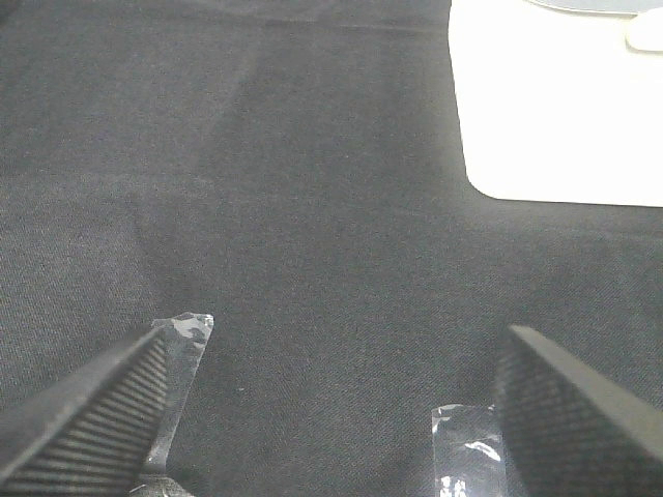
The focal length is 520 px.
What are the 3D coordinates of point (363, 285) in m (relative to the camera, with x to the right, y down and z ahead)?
(0.025, 0.044, 0.413)

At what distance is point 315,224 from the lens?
451mm

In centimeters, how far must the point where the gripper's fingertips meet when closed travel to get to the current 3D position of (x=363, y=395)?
25.2

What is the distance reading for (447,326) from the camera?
391 millimetres

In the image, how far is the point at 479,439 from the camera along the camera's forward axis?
0.340 meters

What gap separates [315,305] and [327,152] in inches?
6.76

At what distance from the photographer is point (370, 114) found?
543 mm

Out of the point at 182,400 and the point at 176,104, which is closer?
the point at 182,400

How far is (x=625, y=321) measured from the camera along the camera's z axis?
39.5cm

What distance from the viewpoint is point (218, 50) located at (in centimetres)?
61.2

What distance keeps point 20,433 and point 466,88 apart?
1.840 ft

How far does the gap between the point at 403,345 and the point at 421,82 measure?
1.050ft

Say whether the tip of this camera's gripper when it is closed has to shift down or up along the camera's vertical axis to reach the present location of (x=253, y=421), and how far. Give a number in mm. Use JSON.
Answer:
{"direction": "down", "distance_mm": 96}

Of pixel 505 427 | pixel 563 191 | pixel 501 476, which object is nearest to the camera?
pixel 505 427

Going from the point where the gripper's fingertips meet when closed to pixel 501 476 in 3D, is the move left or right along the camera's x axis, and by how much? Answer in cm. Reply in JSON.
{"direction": "right", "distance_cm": 10.6}

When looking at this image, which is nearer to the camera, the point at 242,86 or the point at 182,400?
the point at 182,400

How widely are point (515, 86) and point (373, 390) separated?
0.382 metres

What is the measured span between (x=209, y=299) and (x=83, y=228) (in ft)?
0.449

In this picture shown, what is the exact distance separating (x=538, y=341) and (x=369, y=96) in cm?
48.3

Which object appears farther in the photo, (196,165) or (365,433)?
(196,165)

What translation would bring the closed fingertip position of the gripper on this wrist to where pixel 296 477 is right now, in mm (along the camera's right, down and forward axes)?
(-22, 123, 205)

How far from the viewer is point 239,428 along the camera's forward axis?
1.127 feet

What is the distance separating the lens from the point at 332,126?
1.739ft

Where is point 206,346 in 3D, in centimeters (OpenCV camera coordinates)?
(-9.1, 8.4, 37.9)

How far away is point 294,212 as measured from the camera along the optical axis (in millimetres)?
459

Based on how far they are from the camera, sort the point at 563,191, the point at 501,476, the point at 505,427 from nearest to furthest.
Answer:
the point at 505,427
the point at 501,476
the point at 563,191

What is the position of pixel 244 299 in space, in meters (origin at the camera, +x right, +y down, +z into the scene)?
(-0.068, 0.054, 0.403)
